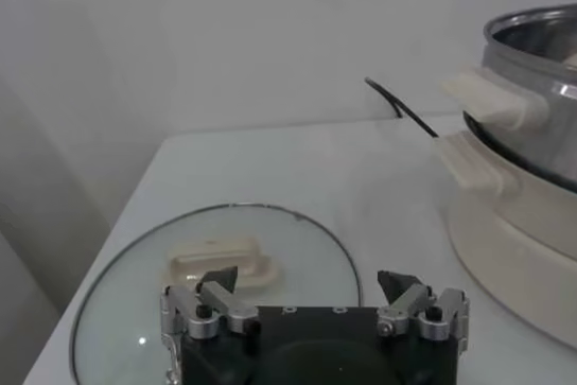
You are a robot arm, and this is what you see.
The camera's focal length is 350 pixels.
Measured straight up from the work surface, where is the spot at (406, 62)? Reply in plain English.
It's 0.107 m up.
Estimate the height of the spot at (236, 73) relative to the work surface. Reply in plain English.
Its height is 0.108 m.
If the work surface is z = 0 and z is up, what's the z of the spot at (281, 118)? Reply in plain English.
It's 0.017 m up.
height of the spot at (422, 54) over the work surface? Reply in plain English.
Its height is 0.119 m.
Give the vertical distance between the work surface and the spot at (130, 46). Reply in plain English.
It's 0.164 m up.
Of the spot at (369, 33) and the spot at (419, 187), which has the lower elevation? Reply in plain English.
It's the spot at (419, 187).
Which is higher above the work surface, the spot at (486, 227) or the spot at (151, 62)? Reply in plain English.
The spot at (151, 62) is higher.
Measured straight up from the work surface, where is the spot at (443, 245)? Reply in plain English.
It's 0.000 m up.
